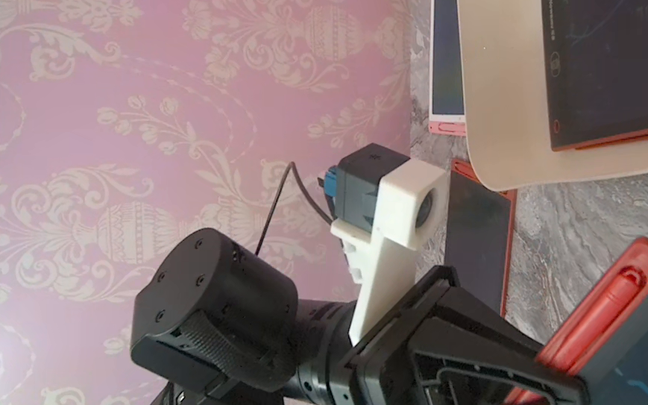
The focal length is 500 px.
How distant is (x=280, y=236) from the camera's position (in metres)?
0.820

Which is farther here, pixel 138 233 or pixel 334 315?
pixel 138 233

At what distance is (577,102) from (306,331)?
0.906ft

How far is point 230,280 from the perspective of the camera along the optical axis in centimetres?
27.8

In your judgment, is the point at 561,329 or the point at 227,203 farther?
the point at 227,203

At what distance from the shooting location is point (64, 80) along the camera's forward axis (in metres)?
0.745

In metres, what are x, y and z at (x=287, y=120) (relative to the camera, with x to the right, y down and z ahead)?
(-0.049, -0.122, 0.803)

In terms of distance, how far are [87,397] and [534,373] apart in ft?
2.448

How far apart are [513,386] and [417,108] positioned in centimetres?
54.4

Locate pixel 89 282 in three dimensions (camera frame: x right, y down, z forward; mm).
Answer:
(-311, 99, 788)

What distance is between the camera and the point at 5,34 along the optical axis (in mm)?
727

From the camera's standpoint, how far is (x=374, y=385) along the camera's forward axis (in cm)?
23.1

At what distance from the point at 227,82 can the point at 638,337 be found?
0.688 meters

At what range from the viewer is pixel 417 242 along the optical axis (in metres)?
0.232

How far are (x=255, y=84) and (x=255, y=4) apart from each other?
4.41 inches

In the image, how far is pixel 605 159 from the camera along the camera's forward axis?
0.367 metres

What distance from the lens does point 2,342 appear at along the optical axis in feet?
2.557

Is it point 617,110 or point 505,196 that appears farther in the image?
point 505,196

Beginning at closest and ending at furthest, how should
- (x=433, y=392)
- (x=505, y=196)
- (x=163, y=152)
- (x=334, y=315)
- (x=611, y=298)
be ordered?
(x=611, y=298) < (x=433, y=392) < (x=334, y=315) < (x=505, y=196) < (x=163, y=152)

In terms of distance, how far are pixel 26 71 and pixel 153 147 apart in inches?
6.77

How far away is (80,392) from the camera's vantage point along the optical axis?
80.6 centimetres

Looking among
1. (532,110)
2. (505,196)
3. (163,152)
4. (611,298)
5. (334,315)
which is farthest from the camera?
(163,152)

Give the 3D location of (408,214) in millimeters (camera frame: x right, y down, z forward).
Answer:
(39, 5, 223)
